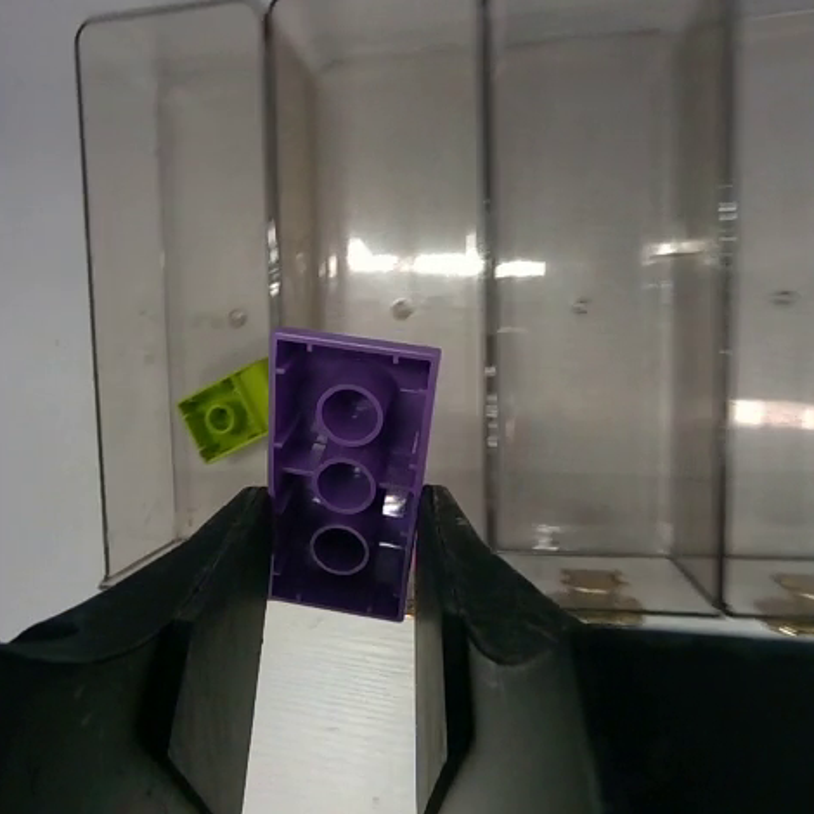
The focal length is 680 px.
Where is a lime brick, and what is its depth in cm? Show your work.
Position in the image: (224, 413)
Edges: (220, 379), (252, 444)
Span in the image = √((252 − 220)² + (444 − 379)²) = 72 px
Physical span ≈ 3.3 cm
Depth = focal length × physical span / span in the image = 680 × 3.3 / 72 = 31.2 cm
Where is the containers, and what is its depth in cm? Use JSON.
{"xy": [610, 347], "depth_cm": 28.9}
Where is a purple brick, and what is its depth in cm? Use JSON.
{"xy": [348, 444], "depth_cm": 12.6}
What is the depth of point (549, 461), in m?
0.299
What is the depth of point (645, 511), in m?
0.293
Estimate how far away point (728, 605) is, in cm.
28.9
